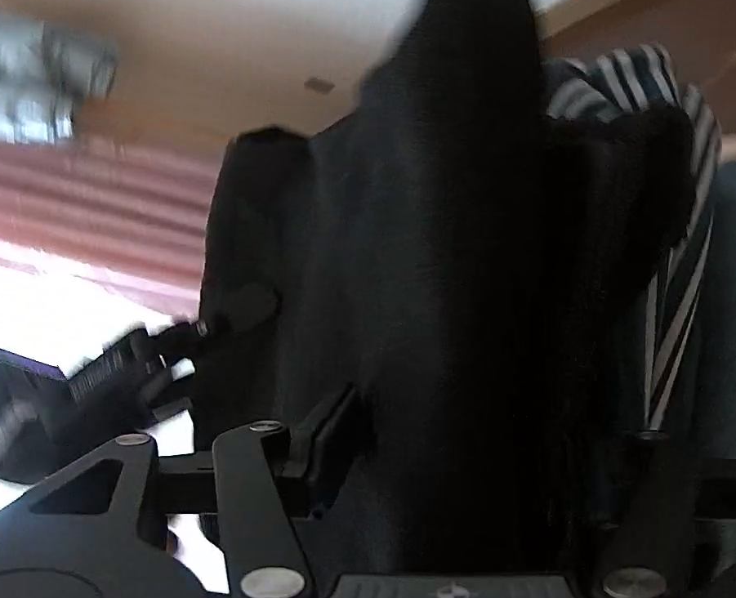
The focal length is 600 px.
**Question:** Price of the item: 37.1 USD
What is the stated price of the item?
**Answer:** 37.1 USD

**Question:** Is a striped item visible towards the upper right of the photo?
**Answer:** Yes, a striped item is visible there.

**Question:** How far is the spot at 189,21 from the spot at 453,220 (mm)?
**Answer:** roughly 1741 millimeters

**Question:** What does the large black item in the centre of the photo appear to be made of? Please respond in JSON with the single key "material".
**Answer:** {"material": "fabric"}

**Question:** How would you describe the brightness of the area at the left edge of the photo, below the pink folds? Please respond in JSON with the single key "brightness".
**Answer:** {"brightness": "very bright, overexposed"}

